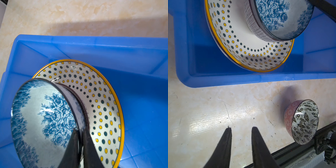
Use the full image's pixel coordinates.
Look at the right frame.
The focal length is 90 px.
Q: Estimate how far from the lens the striped bowl at column 251, row 27 is.
A) 0.09m
B) 0.16m
C) 0.29m
D) 0.05m
A: B
Q: Is the striped bowl at column 251, row 27 leftwards compared to the claw?
A) No
B) Yes
A: A
